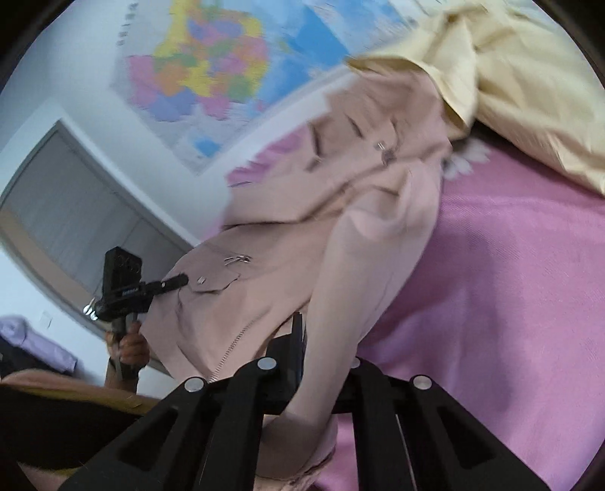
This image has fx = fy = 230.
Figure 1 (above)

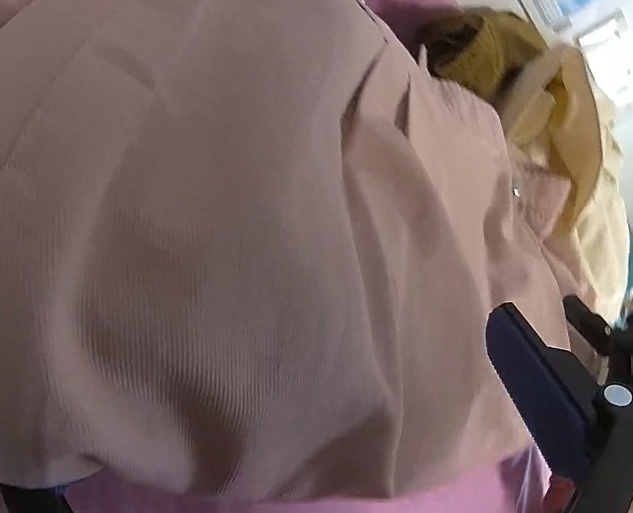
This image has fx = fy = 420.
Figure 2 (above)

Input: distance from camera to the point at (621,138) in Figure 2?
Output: 527 millimeters
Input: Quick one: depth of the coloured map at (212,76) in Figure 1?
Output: 437 millimeters
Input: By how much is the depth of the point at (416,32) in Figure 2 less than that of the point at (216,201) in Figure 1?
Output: 636 millimeters
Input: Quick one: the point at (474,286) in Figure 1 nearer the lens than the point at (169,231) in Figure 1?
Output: yes
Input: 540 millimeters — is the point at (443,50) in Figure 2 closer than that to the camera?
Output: yes
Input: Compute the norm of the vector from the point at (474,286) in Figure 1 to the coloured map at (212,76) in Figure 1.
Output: 690 millimeters
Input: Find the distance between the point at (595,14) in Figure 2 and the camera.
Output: 337 millimeters
